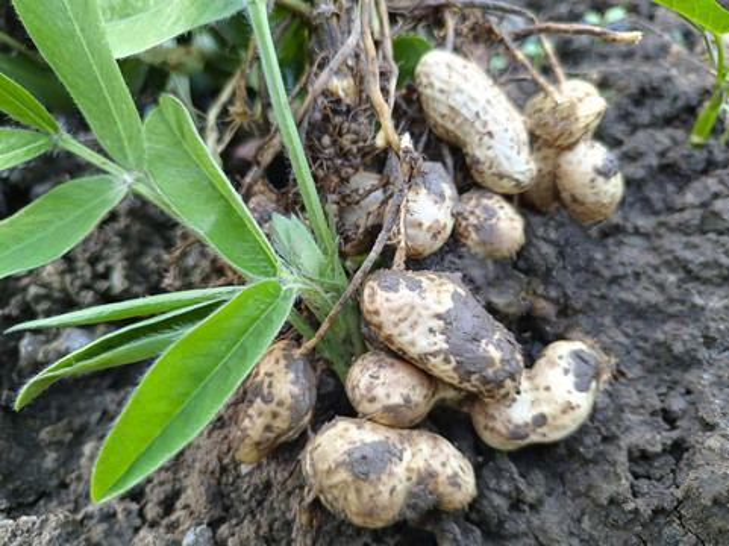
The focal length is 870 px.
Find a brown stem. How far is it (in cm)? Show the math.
Location: (579, 31)
Edges: (514, 32), (641, 37)
Apparent span = sqrt((641 - 514)^2 + (37 - 32)^2) = 127 px
Actual span: about 3.0 cm
Depth = focal length * actual span / apparent span = 870 * 3.0 / 127 = 20.6 cm
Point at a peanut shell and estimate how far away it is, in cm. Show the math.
Location: (443, 331)
Edges: (367, 279), (517, 381)
Apparent span = sqrt((517 - 367)^2 + (381 - 279)^2) = 181 px
Actual span: about 3.7 cm
Depth = focal length * actual span / apparent span = 870 * 3.7 / 181 = 17.8 cm
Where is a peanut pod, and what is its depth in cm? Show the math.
Location: (385, 472)
Edges: (302, 461), (475, 483)
Apparent span = sqrt((475 - 302)^2 + (483 - 461)^2) = 174 px
Actual span: about 3.4 cm
Depth = focal length * actual span / apparent span = 870 * 3.4 / 174 = 17.0 cm
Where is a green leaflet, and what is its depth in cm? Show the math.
Location: (131, 308)
Edges: (6, 332), (240, 290)
Apparent span = sqrt((240 - 6)^2 + (332 - 290)^2) = 238 px
Actual span: about 4.3 cm
Depth = focal length * actual span / apparent span = 870 * 4.3 / 238 = 15.7 cm
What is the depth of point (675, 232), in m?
0.22
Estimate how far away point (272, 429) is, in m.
0.18
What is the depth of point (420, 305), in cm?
17.5
